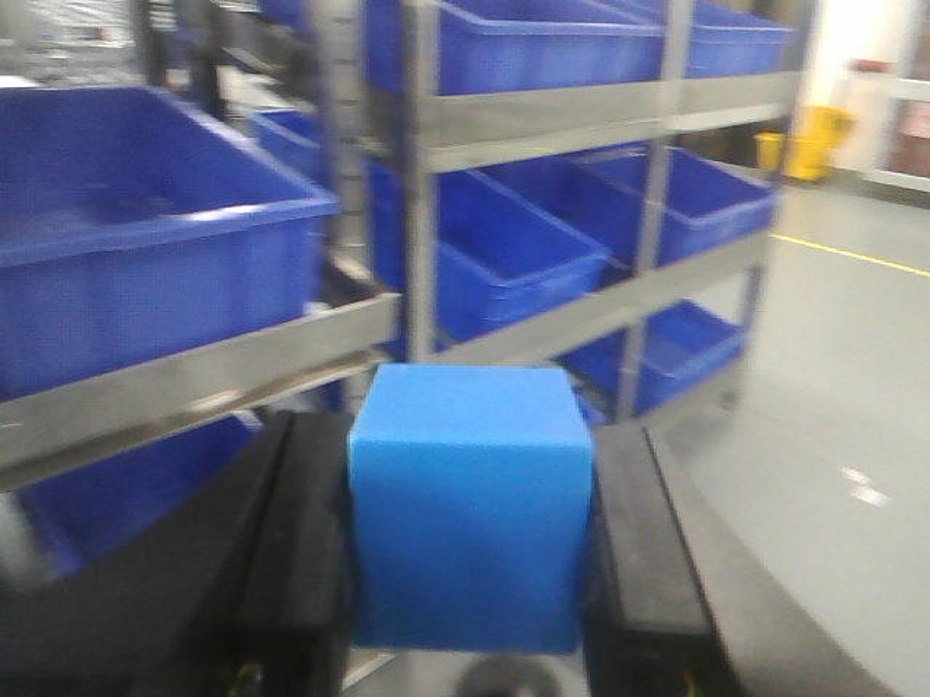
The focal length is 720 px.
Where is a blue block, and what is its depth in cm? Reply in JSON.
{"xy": [470, 495], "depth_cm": 9.4}
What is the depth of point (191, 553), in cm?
7.7
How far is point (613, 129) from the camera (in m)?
1.304
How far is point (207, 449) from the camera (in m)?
1.356
